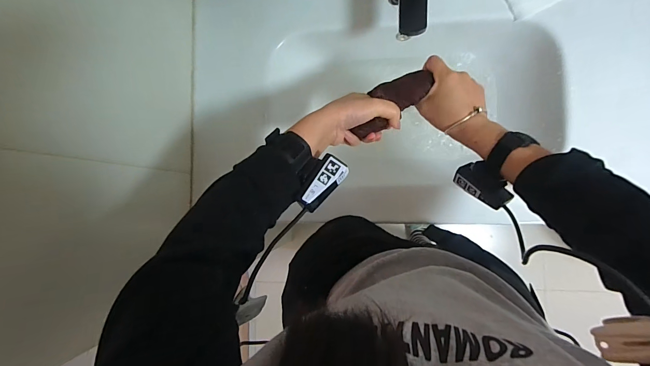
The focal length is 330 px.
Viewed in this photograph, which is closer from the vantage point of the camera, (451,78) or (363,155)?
(451,78)

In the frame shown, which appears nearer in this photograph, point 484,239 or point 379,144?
point 484,239

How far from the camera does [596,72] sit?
55.0 cm

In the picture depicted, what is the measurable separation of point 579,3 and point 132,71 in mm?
717

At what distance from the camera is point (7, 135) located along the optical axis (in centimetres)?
29.6

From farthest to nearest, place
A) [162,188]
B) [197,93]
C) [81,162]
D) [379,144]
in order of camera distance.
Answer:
[379,144], [197,93], [162,188], [81,162]

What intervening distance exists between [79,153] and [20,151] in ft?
0.259

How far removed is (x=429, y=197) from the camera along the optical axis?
57.0 cm

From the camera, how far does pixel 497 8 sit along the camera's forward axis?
57.6cm

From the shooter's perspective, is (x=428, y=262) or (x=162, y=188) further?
(x=162, y=188)

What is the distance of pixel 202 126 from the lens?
60.7 cm

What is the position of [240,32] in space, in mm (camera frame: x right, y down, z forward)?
(-157, -279, 612)

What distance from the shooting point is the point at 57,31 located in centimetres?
37.6

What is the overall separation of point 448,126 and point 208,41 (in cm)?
45.4

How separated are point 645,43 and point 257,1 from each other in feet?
2.131

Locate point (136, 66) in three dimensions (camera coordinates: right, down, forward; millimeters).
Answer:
(-278, -172, 486)

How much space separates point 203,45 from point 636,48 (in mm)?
728

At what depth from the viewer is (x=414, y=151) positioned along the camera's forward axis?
2.247 ft

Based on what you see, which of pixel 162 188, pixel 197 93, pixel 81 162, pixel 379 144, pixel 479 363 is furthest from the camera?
pixel 379 144

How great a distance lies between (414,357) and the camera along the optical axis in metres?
0.215

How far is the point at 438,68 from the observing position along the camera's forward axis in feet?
1.440

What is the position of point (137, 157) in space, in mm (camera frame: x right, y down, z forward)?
(-275, -37, 483)

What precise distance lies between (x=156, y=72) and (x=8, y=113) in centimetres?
24.6
